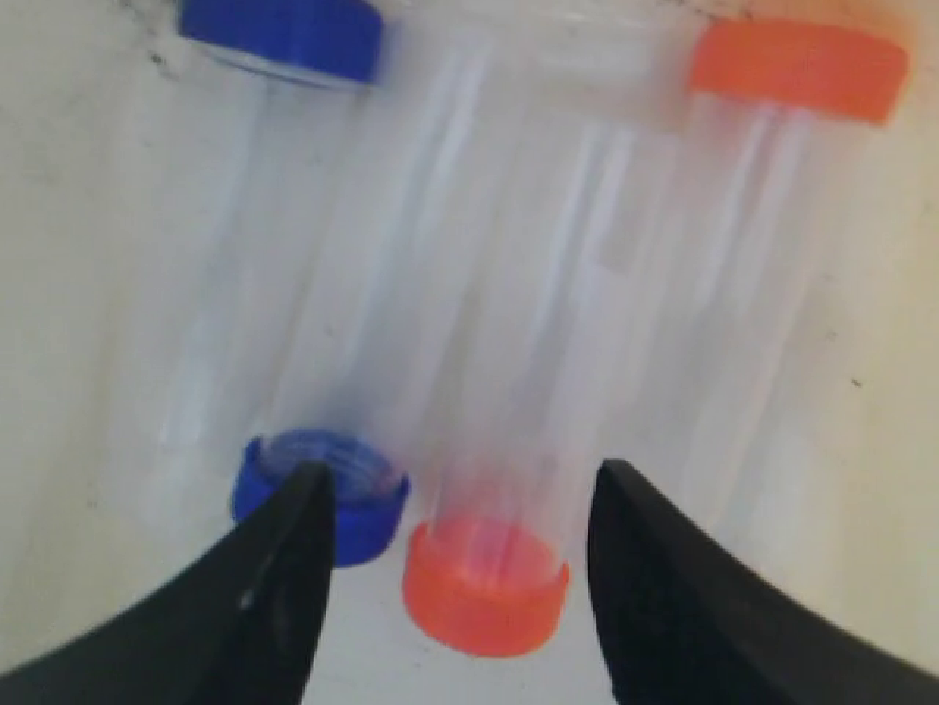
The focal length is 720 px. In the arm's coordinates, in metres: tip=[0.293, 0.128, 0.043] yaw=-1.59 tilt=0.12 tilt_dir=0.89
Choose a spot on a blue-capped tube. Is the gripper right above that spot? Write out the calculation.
Blue-capped tube: pixel (349, 507)
Going straight down, the gripper lands at: (482, 404)
Error right in the picture ~ -0.024 m
Error up in the picture ~ -0.010 m
Picture right, in the arm's axes = (cos(yaw), sin(yaw)) = (cos(-1.59), sin(-1.59)) = (-0.019, -1.000)
Picture up, in the arm's axes = (-sin(yaw), cos(yaw)) = (1.000, -0.019)
Move = error right * picture right + error up * picture up = -0.024 * (-0.019, -1.000) + (-0.010) * (1.000, -0.019) = (-0.010, 0.024) m
New position = tip + move = (0.293, 0.128) + (-0.010, 0.024) = (0.283, 0.152) m
Length of the move = sqrt((-0.010)**2 + 0.024**2) = 0.026 m
Lined up (within 0.02 m)? 0.026 >= 0.02, so no
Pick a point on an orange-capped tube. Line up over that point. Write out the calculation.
Orange-capped tube: pixel (483, 586)
Going straight down, the gripper lands at: (482, 404)
Error right in the picture ~ 0.004 m
Error up in the picture ~ -0.028 m
Picture right, in the arm's axes = (cos(yaw), sin(yaw)) = (cos(-1.59), sin(-1.59)) = (-0.019, -1.000)
Picture up, in the arm's axes = (-sin(yaw), cos(yaw)) = (1.000, -0.019)
Move = error right * picture right + error up * picture up = 0.004 * (-0.019, -1.000) + (-0.028) * (1.000, -0.019) = (-0.028, -0.003) m
New position = tip + move = (0.293, 0.128) + (-0.028, -0.003) = (0.265, 0.125) m
Length of the move = sqrt((-0.028)**2 + (-0.003)**2) = 0.028 m
Lined up to begin with (within 0.02 m)? 0.028 >= 0.02, so no
